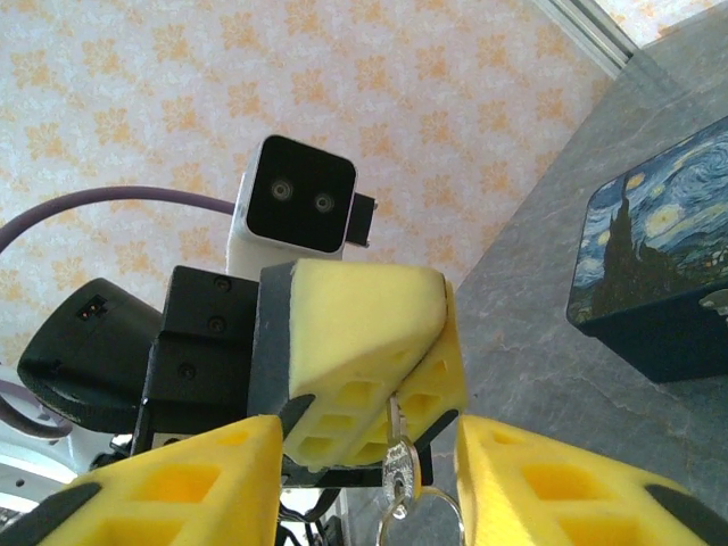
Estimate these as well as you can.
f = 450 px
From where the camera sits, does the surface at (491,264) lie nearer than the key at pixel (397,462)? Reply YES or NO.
NO
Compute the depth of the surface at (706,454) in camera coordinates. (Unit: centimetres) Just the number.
23.4
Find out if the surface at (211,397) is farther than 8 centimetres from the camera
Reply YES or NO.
YES
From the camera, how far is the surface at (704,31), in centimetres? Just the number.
49.8
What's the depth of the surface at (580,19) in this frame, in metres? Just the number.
0.652
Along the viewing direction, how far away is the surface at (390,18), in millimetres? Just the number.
643
